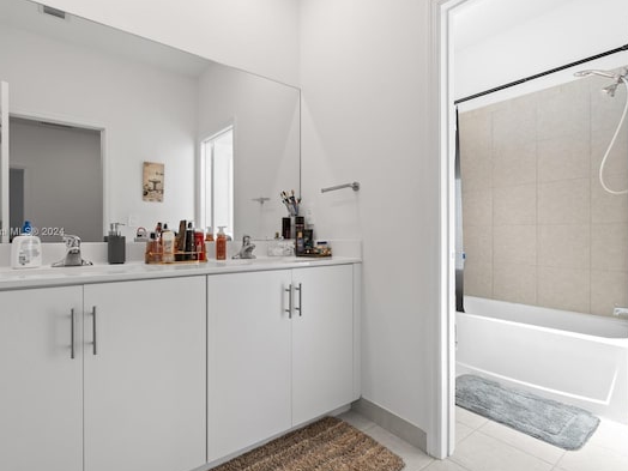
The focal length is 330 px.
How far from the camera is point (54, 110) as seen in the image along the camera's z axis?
1.38m

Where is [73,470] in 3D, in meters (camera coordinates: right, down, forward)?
(-0.75, 0.74, 1.00)

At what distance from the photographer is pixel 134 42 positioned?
5.19 ft

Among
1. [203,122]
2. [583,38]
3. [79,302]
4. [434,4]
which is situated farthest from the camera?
[583,38]

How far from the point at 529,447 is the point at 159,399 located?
1658mm

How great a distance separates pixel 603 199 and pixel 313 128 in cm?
211

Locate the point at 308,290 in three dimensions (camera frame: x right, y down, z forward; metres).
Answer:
(-0.03, 0.27, 1.64)

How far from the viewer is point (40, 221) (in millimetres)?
1346

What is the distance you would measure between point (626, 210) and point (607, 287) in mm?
537

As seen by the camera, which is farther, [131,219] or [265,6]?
[265,6]

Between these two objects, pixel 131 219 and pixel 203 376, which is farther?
pixel 131 219

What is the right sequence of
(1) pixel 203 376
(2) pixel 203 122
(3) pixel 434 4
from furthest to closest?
(2) pixel 203 122, (3) pixel 434 4, (1) pixel 203 376

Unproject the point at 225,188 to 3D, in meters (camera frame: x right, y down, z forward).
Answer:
(-0.54, -0.28, 1.97)

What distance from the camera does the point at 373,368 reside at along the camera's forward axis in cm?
182

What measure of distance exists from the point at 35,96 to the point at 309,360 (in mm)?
1706

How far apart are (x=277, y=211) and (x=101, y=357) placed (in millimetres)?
1348

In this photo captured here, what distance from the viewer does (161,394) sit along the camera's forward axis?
1.17 metres

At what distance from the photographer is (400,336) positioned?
1.69 m

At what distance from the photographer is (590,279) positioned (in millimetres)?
2513

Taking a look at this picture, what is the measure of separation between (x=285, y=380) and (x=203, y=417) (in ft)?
1.33

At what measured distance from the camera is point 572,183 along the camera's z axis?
8.54 ft

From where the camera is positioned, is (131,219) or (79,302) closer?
(79,302)

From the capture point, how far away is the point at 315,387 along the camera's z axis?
1.67m
